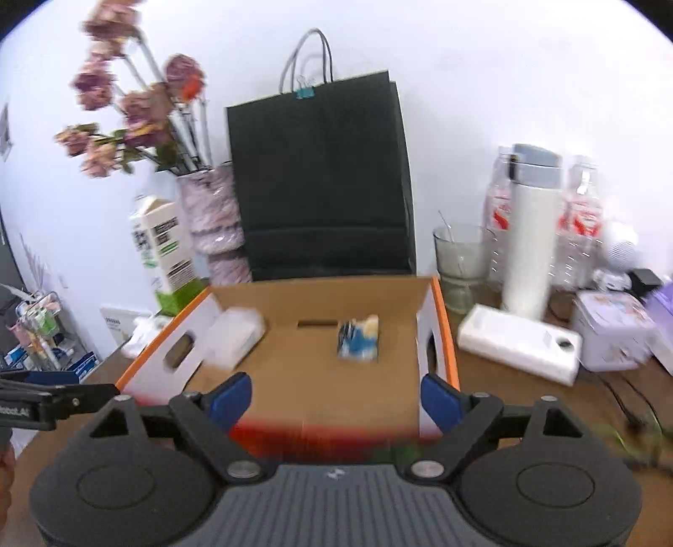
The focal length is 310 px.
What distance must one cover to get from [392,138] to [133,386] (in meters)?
0.410

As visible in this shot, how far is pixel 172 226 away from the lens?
1.570 feet

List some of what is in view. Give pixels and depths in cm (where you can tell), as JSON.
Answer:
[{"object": "white thermos", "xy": [532, 227], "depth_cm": 29.4}, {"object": "tin", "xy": [612, 330]}, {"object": "glass", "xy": [461, 261]}, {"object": "case", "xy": [235, 336], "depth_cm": 37.8}, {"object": "packet", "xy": [358, 339], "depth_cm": 36.3}]

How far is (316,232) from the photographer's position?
42.9cm

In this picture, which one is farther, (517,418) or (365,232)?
(365,232)

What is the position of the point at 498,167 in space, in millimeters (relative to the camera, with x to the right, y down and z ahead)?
(234, -199, 384)

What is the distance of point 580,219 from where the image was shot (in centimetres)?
33.9

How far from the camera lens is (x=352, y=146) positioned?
0.351 metres

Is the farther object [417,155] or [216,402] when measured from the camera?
[417,155]

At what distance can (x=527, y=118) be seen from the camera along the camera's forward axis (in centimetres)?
33.5

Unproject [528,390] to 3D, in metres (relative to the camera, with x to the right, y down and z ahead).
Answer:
(0.199, 0.092, 0.277)

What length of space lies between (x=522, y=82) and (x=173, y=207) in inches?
23.50

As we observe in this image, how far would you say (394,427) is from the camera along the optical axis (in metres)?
0.270

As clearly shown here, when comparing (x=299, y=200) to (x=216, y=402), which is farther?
(x=299, y=200)

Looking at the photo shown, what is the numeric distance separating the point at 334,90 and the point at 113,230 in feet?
2.648

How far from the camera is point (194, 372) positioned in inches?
14.51

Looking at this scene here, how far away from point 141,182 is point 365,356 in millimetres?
701

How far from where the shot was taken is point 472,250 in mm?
359
